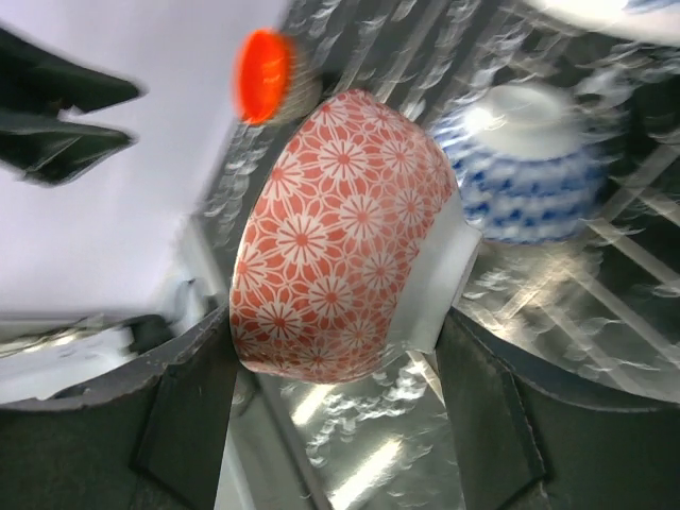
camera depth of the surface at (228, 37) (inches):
25
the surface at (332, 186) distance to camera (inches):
5
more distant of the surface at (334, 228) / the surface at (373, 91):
surface at (373, 91)
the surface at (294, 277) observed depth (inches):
5
